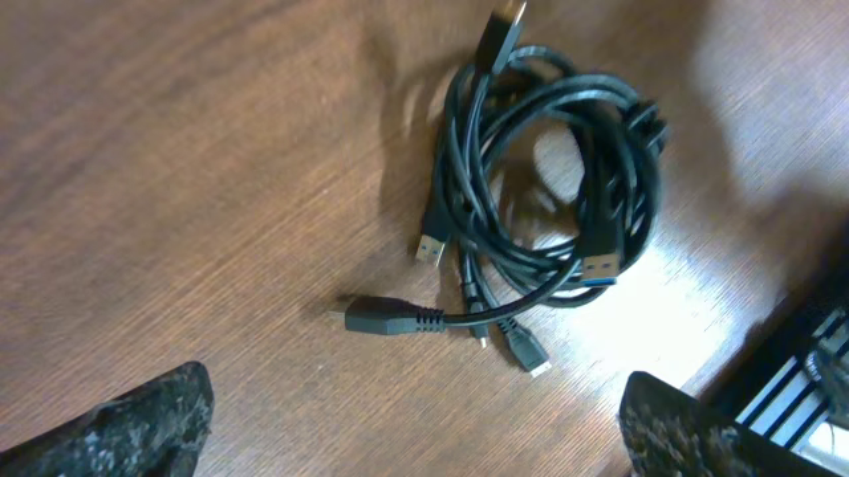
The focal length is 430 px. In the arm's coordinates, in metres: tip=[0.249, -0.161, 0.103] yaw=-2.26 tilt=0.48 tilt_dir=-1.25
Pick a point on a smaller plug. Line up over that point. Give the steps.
Smaller plug: pixel (376, 316)
Where the gripper would land: (362, 301)
Offset right in the picture ≈ 0.005 m
Offset up in the picture ≈ -0.005 m
Picture right, in the arm's axes = (cos(yaw), sin(yaw)) = (cos(-2.26), sin(-2.26)) = (-0.636, -0.772)
Picture up, in the arm's axes = (-sin(yaw), cos(yaw)) = (0.772, -0.636)
Move = offset right × picture right + offset up × picture up = 0.005 × (-0.636, -0.772) + (-0.005) × (0.772, -0.636) = (-0.007, -0.001) m
New position = tip + move = (0.249, -0.161) + (-0.007, -0.001) = (0.242, -0.162) m
Distance to move = √((-0.007)² + (-0.001)²) = 0.007 m
Lined up before moving (within 0.02 m)? 0.007 < 0.02, so yes
